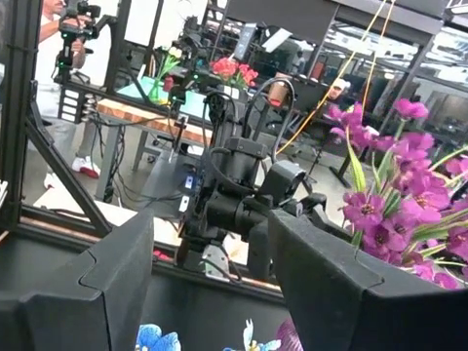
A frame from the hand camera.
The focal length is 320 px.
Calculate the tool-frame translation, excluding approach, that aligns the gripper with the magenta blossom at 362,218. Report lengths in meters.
right 0.166 m, down 0.102 m
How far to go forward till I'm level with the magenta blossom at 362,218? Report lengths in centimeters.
18.8 cm
